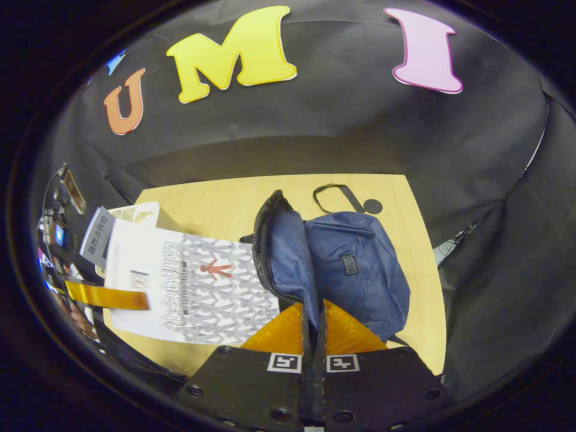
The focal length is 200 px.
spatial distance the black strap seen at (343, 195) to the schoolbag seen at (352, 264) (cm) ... 27.7
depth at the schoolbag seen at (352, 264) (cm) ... 37.5
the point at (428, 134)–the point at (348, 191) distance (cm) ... 31.4
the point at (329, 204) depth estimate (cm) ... 56.5
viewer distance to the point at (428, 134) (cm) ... 39.3
